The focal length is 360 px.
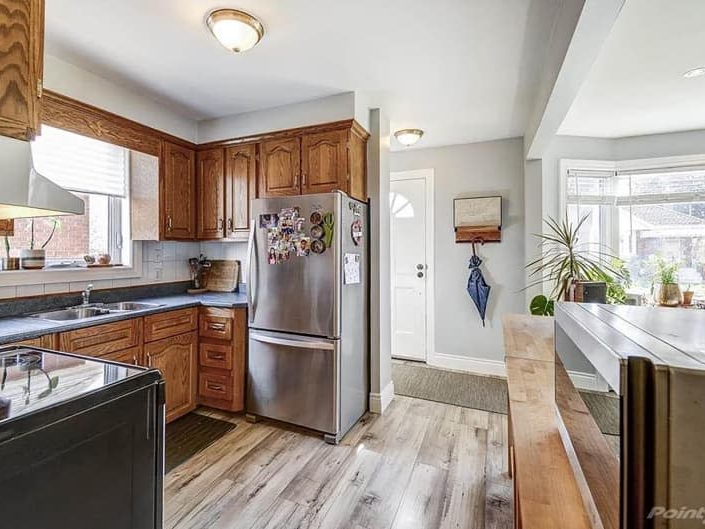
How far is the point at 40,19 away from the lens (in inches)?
40.1

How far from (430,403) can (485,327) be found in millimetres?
1206

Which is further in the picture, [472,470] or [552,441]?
[472,470]

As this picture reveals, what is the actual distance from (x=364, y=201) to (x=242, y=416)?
1947 mm

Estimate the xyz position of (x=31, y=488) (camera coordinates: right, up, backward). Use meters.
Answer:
(-0.69, -0.48, -0.75)

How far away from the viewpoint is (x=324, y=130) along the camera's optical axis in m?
2.75

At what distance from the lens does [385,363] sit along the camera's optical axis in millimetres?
3073

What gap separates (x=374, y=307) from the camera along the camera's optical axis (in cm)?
295

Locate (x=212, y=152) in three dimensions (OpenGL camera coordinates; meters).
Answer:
(-1.25, 1.00, -3.18)

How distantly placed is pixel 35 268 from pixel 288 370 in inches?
69.2

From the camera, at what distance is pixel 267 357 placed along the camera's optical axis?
2636 millimetres

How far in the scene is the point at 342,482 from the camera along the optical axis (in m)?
2.03

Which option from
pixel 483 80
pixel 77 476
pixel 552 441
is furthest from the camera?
pixel 483 80

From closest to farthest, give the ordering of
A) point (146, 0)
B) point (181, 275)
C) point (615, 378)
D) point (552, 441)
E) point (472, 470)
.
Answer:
1. point (615, 378)
2. point (552, 441)
3. point (146, 0)
4. point (472, 470)
5. point (181, 275)

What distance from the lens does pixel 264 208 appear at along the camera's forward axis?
2.64m

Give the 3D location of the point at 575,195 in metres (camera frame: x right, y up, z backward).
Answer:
(1.88, 0.59, -3.20)

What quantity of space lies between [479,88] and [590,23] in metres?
1.33

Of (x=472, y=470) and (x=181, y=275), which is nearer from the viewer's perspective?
(x=472, y=470)

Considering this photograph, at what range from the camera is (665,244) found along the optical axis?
52cm

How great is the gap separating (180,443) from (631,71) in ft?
10.2

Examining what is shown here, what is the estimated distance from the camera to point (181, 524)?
165 cm

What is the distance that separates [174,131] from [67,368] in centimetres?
256

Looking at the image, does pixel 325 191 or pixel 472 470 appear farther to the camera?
pixel 325 191
